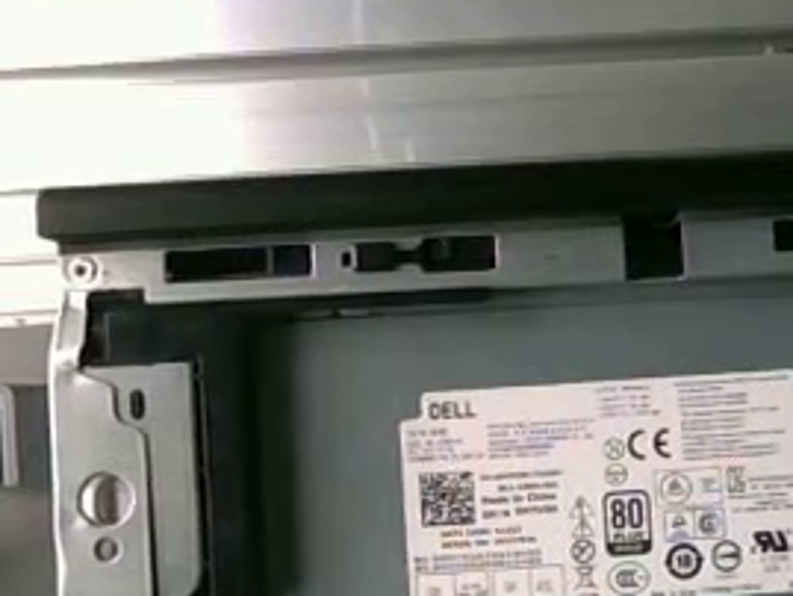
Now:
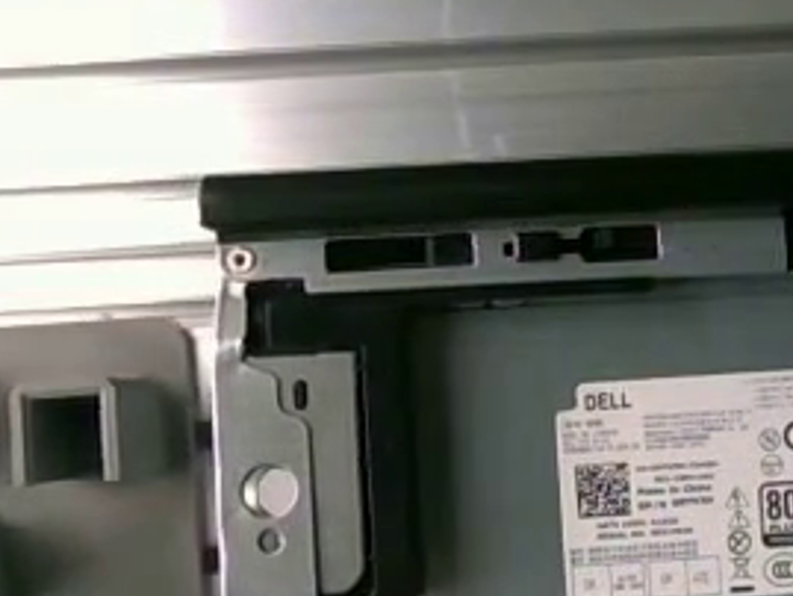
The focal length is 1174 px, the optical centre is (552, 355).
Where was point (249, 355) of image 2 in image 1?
[86, 365]
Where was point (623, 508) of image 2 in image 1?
[467, 517]
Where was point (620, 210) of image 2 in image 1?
[457, 221]
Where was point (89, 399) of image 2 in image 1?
out of view
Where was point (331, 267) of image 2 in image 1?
[171, 277]
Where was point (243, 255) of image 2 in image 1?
[83, 266]
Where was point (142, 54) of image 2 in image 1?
[53, 60]
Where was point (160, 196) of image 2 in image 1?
hidden
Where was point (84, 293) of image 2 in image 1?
out of view
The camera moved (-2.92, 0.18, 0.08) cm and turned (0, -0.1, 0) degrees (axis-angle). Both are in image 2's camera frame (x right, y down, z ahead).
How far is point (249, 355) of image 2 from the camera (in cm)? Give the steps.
In image 1: (86, 365)
Lens distortion: small
Without the rotation = (86, 365) rotated by (0, 0.1, 0) degrees = (88, 365)
Disparity in x = 88 - 249 = -161 px
Pixels from centre = 88 - 552 = -464 px
Depth = (focal length * move right - pixels from centre * move ahead) / disparity = (1174 * (-2.92) - (-464) * 0.08) / (-161) = (-3428.08 - (-37.12)) / (-161) = -3390.96 / (-161) = 21.1 cm
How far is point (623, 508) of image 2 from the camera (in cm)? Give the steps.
In image 1: (467, 517)
Lens distortion: small
Without the rotation = (467, 517) rotated by (0, 0.1, 0) degrees = (469, 517)
Disparity in x = 469 - 623 = -154 px
Pixels from centre = 469 - 552 = -83 px
Depth = (focal length * move right - pixels from centre * move ahead) / disparity = (1174 * (-2.92) - (-83) * 0.08) / (-154) = (-3428.08 - (-6.64)) / (-154) = -3421.44 / (-154) = 22.2 cm
